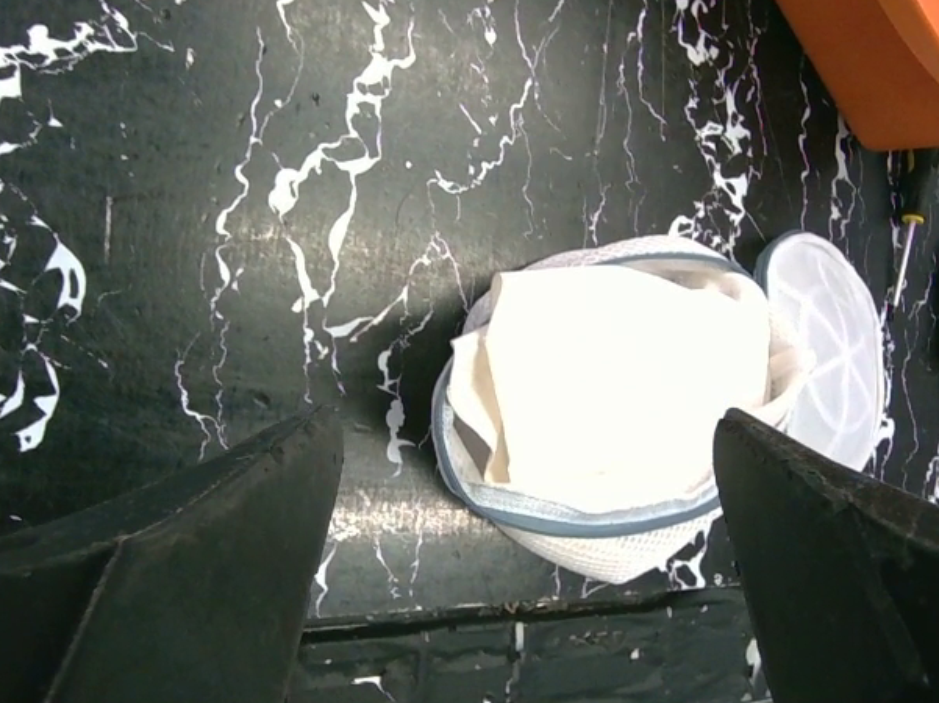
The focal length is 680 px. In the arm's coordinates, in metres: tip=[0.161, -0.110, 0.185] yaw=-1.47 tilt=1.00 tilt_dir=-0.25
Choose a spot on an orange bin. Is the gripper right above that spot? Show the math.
Orange bin: at (867, 8)
Spot straight below the gripper: (347, 394)
Offset right in the image ~ 0.261 m
Offset up in the image ~ 0.208 m
Image right, in the arm's axes = (cos(yaw), sin(yaw)) = (cos(-1.47), sin(-1.47)) = (0.101, -0.995)
Image up, in the arm's axes = (-sin(yaw), cos(yaw)) = (0.995, 0.101)
Move = offset right * image right + offset up * image up = 0.261 * (0.101, -0.995) + 0.208 * (0.995, 0.101) = (0.233, -0.239) m
Goal = tip + move = (0.161, -0.110) + (0.233, -0.239) = (0.394, -0.349) m
Distance to move = sqrt(0.233**2 + (-0.239)**2) = 0.334 m
Lined up (within 0.02 m)? 0.334 >= 0.02, so no
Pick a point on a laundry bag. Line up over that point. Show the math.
Laundry bag: at (610, 531)
Spot straight below the gripper: (347, 394)
Offset right in the image ~ 0.080 m
Offset up in the image ~ -0.051 m
Image right, in the arm's axes = (cos(yaw), sin(yaw)) = (cos(-1.47), sin(-1.47)) = (0.101, -0.995)
Image up, in the arm's axes = (-sin(yaw), cos(yaw)) = (0.995, 0.101)
Move = offset right * image right + offset up * image up = 0.080 * (0.101, -0.995) + (-0.051) * (0.995, 0.101) = (-0.043, -0.085) m
Goal = tip + move = (0.161, -0.110) + (-0.043, -0.085) = (0.118, -0.195) m
Distance to move = sqrt((-0.043)**2 + (-0.085)**2) = 0.095 m
Lined up before the move (within 0.02 m)? 0.095 >= 0.02, so no
